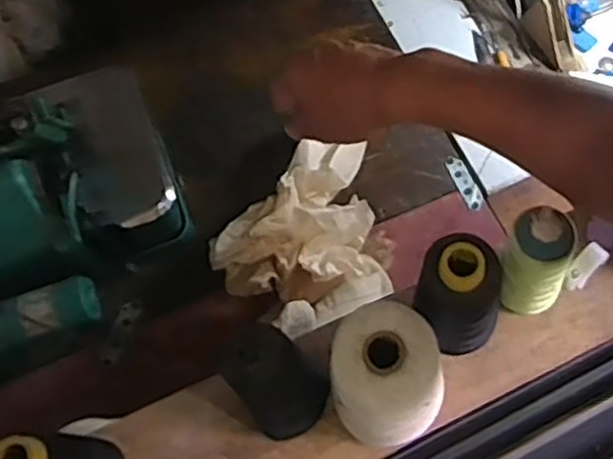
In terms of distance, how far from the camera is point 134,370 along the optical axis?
0.760 metres

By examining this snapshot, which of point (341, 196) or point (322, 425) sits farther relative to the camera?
point (341, 196)

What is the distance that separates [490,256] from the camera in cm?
42.1

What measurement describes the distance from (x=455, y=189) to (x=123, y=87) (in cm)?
37.3

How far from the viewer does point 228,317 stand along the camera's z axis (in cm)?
75.2

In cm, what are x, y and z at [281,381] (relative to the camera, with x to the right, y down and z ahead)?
(-1.1, 8.3, 41.4)

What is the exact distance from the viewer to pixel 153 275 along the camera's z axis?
2.581 feet

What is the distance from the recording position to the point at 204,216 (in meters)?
0.807

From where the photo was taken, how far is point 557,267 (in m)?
0.429

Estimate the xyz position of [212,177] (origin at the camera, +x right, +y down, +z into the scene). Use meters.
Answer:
(-0.103, -0.061, 0.824)

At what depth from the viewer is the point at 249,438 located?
19.73 inches

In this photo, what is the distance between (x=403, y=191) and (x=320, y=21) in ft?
0.880

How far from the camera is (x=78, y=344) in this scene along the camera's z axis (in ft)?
2.511

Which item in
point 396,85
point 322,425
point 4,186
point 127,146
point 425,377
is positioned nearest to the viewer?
point 425,377

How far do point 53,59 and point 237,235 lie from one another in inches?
38.14

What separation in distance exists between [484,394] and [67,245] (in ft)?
1.339

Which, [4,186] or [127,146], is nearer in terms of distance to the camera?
[4,186]

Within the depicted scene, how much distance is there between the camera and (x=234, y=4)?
5.787 feet

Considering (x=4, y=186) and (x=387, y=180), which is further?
(x=387, y=180)

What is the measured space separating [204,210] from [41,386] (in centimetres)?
23.0

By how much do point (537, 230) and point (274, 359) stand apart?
0.169 meters

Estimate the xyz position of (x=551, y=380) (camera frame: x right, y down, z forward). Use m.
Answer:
(0.172, 0.105, 0.490)

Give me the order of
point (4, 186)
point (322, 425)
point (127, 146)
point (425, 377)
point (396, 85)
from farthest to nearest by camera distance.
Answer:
1. point (127, 146)
2. point (4, 186)
3. point (322, 425)
4. point (396, 85)
5. point (425, 377)
